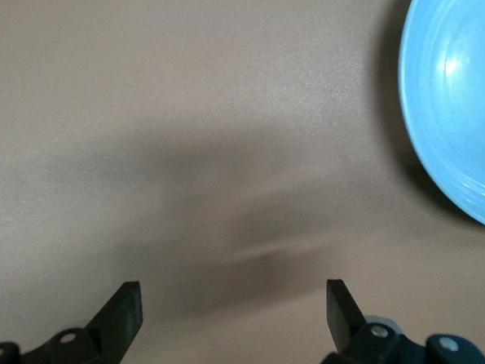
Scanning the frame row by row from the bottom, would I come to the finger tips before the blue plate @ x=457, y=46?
yes
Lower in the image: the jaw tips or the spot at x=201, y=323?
the spot at x=201, y=323
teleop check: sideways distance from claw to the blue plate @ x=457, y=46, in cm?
12.9 centimetres right
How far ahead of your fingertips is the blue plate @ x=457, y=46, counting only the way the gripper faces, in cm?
3.1 centimetres
